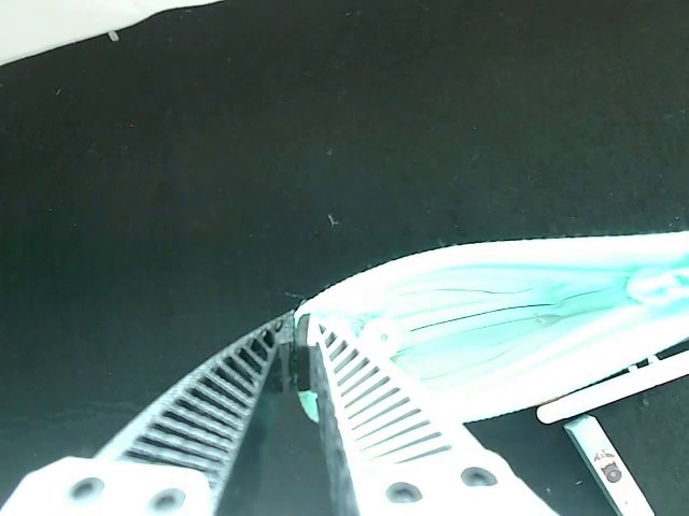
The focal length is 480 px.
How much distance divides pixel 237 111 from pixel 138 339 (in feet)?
0.495

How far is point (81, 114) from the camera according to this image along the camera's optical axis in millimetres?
300

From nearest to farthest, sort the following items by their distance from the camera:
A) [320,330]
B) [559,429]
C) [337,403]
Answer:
1. [337,403]
2. [320,330]
3. [559,429]

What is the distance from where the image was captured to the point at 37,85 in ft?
0.991

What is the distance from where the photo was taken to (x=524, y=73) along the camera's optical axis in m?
0.281

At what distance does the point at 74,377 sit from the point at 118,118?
162 millimetres

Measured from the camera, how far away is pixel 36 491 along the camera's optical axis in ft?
0.233

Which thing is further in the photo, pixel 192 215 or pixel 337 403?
pixel 192 215

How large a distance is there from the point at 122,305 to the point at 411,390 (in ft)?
0.804

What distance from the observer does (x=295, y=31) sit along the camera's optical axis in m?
0.291

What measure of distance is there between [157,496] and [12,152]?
31.0cm

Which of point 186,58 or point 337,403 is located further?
point 186,58

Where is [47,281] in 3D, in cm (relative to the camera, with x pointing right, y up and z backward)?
(-18.3, -1.3, -30.1)

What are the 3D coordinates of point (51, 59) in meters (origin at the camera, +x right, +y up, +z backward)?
(-0.182, 0.124, -0.301)

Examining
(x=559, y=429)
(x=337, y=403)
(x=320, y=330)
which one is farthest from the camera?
(x=559, y=429)

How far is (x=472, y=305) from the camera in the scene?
0.177 meters

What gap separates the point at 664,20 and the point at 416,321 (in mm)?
242

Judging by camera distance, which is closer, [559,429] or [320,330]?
[320,330]

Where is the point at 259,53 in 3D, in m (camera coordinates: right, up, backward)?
(-0.051, 0.124, -0.292)

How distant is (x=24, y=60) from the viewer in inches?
11.89

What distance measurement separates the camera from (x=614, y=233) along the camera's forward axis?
277mm

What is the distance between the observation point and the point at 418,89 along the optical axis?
0.286m

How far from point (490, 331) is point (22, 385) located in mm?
288
